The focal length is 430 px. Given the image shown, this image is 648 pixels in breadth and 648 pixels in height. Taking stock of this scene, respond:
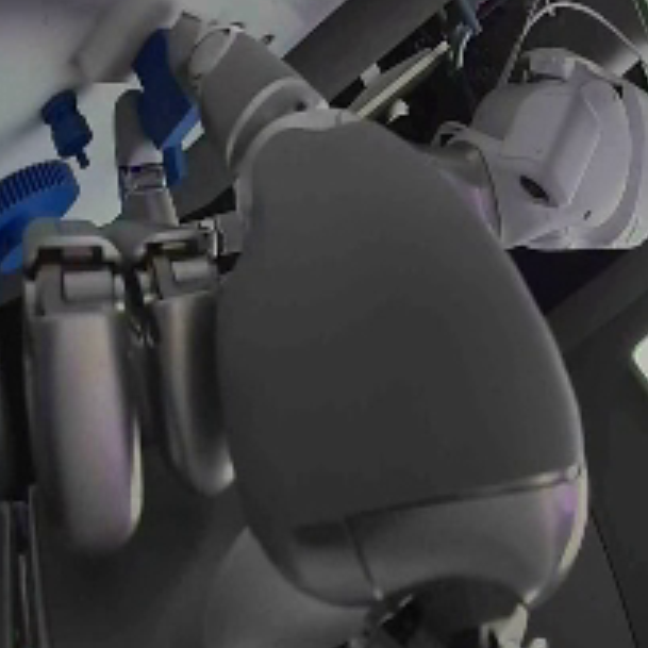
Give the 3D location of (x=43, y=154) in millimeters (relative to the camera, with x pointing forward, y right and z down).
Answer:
(142, -113, -50)

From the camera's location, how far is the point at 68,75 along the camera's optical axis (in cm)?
11.0

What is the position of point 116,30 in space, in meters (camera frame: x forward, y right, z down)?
(0.100, -0.059, -0.066)

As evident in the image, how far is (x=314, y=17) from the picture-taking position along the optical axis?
215 mm

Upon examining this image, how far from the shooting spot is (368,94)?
1564 mm

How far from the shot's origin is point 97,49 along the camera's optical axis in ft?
0.336

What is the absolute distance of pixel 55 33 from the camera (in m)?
0.088

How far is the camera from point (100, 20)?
98mm

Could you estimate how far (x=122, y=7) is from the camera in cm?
9.6

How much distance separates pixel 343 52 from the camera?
1.226 feet

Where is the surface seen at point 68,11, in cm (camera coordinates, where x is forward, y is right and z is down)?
(8.4, -6.6, -6.3)

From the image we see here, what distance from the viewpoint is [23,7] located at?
7.0cm
